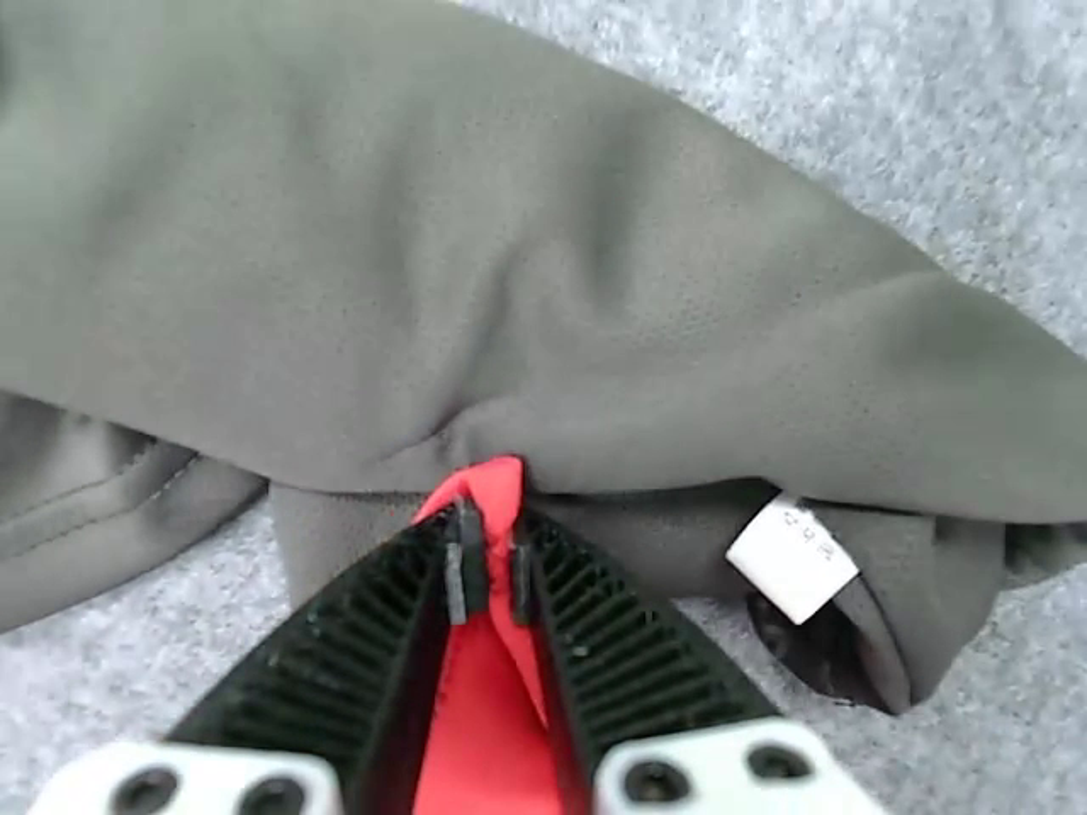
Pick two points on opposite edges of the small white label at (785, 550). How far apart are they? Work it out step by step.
True size ≈ 1.8 cm
Edges: (753, 518), (831, 596)
Apparent size = sqrt((831 - 753)^2 + (596 - 518)^2) = 110 px
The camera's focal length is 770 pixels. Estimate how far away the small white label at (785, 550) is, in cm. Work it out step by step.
Distance = focal length * true size / apparent size = 770 * 1.8 / 110 = 12.6 cm
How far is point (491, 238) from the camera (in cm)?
13.0
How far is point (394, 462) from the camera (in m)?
0.14
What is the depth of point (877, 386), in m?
0.12
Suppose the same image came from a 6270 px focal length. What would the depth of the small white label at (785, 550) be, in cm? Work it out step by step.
Distance = focal length * true size / apparent size = 6270 * 1.8 / 110 = 102.6 cm
